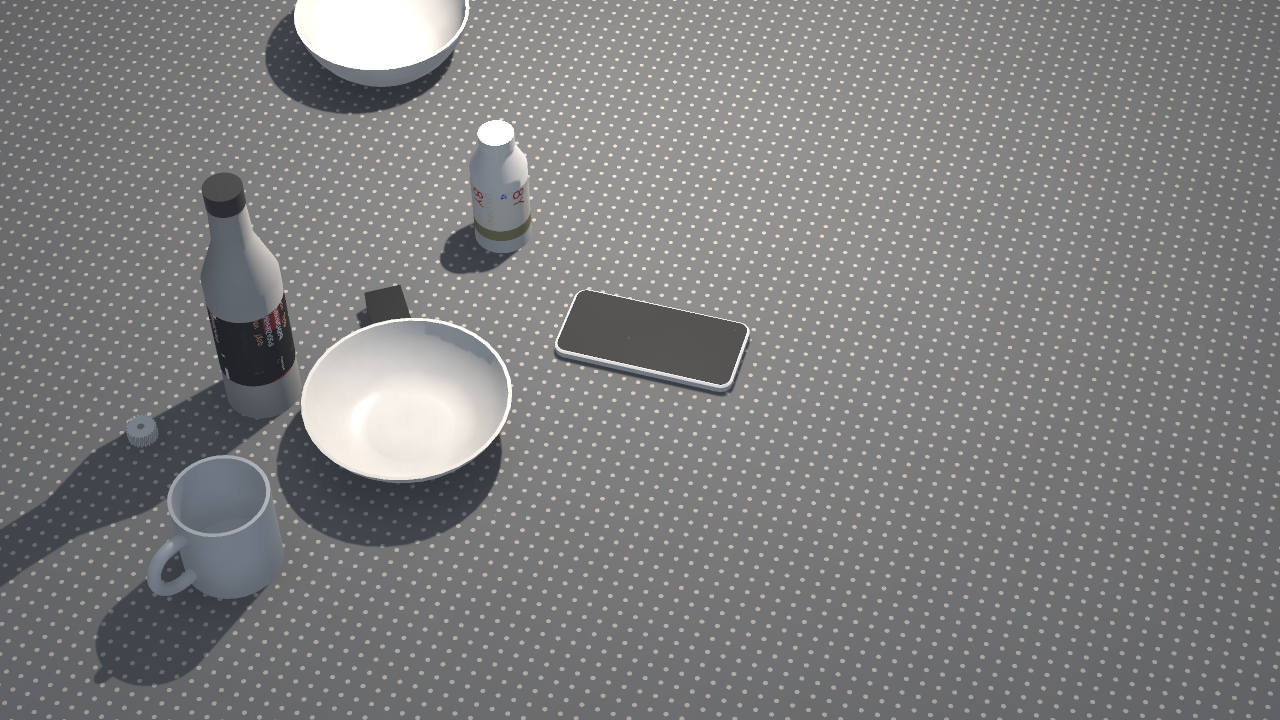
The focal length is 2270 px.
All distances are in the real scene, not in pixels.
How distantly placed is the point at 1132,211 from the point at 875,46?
0.30 meters

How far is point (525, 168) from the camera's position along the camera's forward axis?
6.161 feet

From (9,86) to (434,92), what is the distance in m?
0.39

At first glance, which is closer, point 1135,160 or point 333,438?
point 333,438

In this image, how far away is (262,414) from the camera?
1809mm

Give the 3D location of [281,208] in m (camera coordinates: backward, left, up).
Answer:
(-1.965, 0.310, 0.131)

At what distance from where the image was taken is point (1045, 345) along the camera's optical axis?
1857 millimetres

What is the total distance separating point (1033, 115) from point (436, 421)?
624 mm

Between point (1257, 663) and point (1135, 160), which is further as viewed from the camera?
point (1135, 160)

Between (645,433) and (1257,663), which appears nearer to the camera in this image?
(1257,663)

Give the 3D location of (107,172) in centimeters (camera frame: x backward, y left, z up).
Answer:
(-199.6, 46.8, 16.5)

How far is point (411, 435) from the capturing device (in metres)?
1.79

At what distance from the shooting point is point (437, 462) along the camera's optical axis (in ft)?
5.83

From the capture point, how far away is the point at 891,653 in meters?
1.66

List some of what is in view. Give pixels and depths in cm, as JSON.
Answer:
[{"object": "bottle", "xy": [500, 190], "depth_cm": 187.2}, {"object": "bowl", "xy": [380, 36], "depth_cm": 210.4}]

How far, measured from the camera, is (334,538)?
173.5cm

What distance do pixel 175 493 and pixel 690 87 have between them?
649mm

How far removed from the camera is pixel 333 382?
1.80m
